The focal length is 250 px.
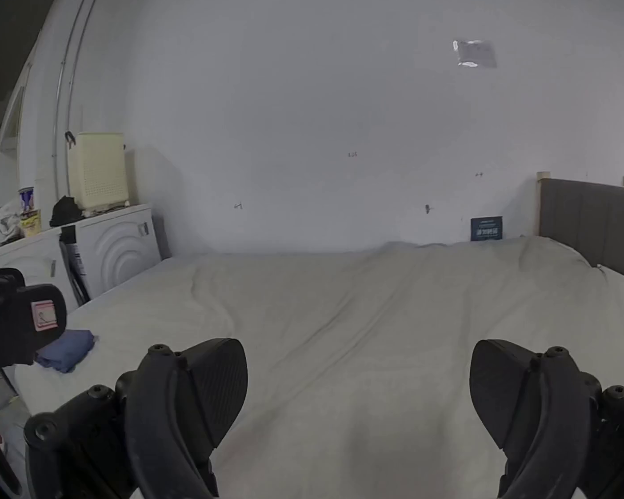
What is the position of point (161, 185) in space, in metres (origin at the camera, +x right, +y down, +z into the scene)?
(-1.022, -0.394, 1.481)

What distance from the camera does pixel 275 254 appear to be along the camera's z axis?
1250mm

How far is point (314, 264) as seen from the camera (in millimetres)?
1062

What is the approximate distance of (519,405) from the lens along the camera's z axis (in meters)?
0.05

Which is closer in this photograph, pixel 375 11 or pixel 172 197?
pixel 375 11

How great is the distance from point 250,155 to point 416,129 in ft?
2.78

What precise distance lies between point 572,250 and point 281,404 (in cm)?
107.7

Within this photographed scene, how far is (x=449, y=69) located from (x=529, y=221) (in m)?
0.88

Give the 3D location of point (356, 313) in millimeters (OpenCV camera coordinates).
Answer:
(113, 169, 646)

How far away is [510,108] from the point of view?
0.83 metres

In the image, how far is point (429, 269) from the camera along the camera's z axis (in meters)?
0.83

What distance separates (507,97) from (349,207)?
0.99 m

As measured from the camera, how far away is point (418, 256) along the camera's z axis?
96.9 cm

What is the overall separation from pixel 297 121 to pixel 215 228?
763 millimetres

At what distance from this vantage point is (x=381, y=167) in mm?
1101

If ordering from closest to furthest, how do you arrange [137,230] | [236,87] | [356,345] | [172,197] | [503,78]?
[356,345] → [503,78] → [236,87] → [137,230] → [172,197]

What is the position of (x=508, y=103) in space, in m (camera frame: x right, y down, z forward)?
(0.933, -0.705, 0.822)

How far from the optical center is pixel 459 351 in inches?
16.73

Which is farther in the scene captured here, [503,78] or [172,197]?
[172,197]

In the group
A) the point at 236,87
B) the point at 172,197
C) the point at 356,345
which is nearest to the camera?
the point at 356,345

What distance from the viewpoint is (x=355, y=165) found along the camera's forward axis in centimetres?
112.9

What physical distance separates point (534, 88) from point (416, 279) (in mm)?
1188

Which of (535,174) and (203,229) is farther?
(203,229)
